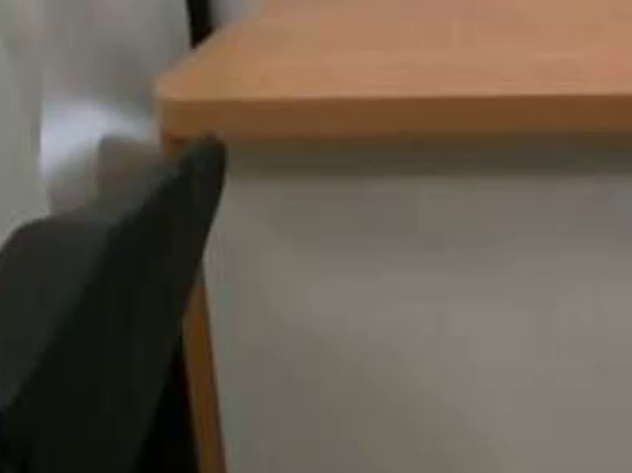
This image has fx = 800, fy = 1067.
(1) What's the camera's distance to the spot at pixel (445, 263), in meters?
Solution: The camera is 0.327 meters from the spot at pixel (445, 263).
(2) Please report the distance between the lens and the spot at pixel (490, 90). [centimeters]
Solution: 29.0 centimeters from the camera.
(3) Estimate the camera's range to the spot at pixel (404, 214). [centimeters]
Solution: I'd say 32.4 centimeters.
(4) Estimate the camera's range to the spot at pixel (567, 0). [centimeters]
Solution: I'd say 39.8 centimeters.
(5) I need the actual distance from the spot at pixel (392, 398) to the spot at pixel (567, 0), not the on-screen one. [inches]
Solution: roughly 7.1 inches
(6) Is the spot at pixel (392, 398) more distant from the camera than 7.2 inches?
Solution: yep
